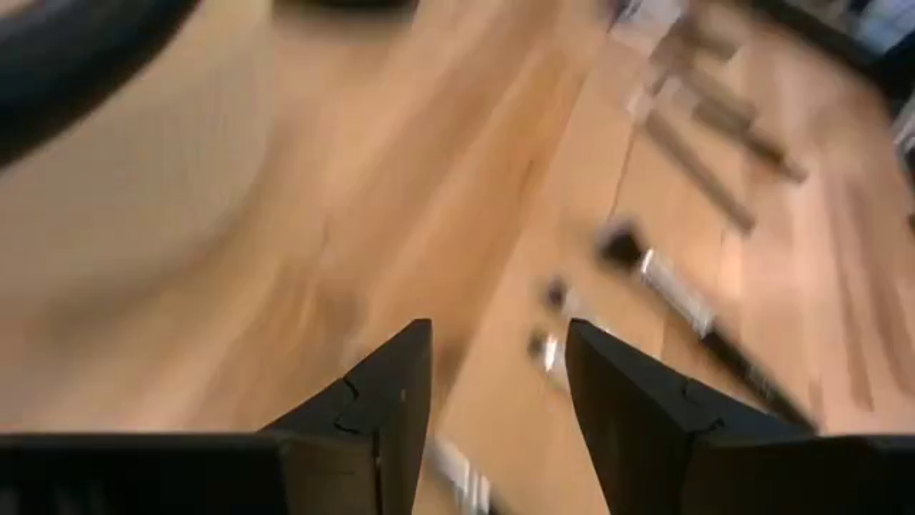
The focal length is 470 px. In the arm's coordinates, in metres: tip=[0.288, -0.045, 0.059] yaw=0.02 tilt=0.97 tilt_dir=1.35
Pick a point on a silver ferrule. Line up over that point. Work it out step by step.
Silver ferrule: at (655, 272)
Where the gripper would land: (418, 425)
Offset right in the picture ~ 0.131 m
Offset up in the picture ~ 0.092 m
Picture right, in the arm's axes = (cos(yaw), sin(yaw)) = (cos(0.02), sin(0.02)) = (1.000, 0.020)
Picture up, in the arm's axes = (-sin(yaw), cos(yaw)) = (-0.020, 1.000)
Move = offset right * picture right + offset up * picture up = 0.131 * (1.000, 0.020) + 0.092 * (-0.020, 1.000) = (0.129, 0.095) m
New position = tip + move = (0.288, -0.045) + (0.129, 0.095) = (0.417, 0.050) m
Distance to move = sqrt(0.129**2 + 0.095**2) = 0.160 m
Lined up already (within 0.02 m)? 0.160 >= 0.02, so no
